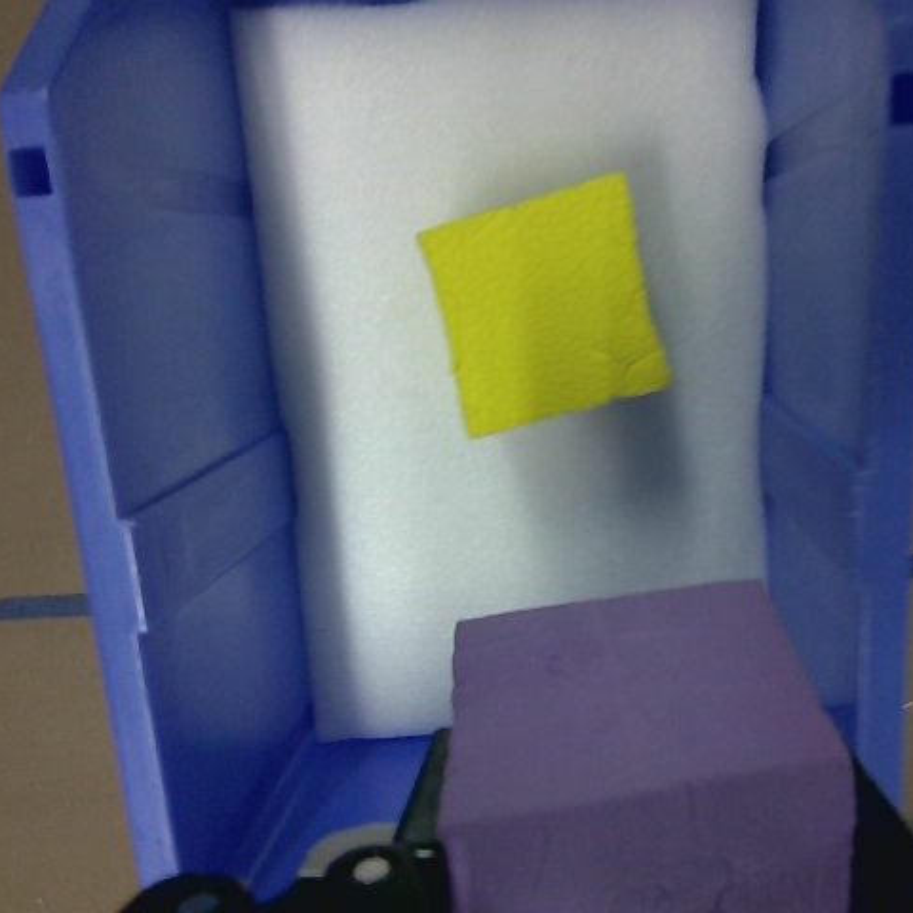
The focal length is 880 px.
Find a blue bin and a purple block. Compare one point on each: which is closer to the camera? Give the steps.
Blue bin: at (122, 128), depth ~ 21.9 cm
Purple block: at (649, 761), depth ~ 11.5 cm
Compare the depths: 11.5 < 21.9
Answer: purple block
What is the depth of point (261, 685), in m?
0.29
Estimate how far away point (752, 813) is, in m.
0.11
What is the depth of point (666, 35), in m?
0.28
